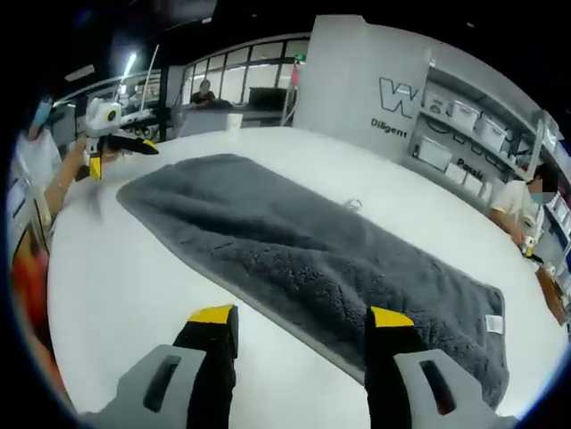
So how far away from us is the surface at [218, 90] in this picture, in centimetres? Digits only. 389.5
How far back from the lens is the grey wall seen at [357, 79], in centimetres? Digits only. 194.4
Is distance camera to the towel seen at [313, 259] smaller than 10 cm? No
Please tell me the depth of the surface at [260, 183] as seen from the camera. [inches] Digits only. 13.5
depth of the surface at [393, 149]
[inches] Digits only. 85.3
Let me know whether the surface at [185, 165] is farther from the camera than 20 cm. Yes
